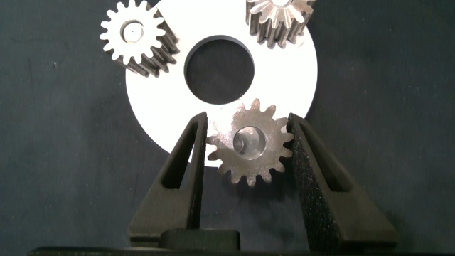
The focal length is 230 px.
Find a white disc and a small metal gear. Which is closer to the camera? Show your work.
White disc: at (204, 20), depth: about 17.4 cm
Small metal gear: at (263, 148), depth: about 10.9 cm
Compare the depths: 10.9 < 17.4
Answer: small metal gear
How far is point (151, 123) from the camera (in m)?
0.17
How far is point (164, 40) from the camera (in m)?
0.15
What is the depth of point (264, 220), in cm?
16.9
